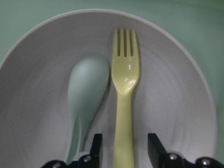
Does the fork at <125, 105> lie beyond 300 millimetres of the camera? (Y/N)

N

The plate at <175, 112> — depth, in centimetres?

15 centimetres

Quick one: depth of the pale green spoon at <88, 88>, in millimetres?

142 millimetres

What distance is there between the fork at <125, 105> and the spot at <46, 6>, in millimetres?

127 millimetres

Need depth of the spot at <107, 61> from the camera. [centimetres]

15 centimetres

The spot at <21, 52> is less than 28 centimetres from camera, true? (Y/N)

Y

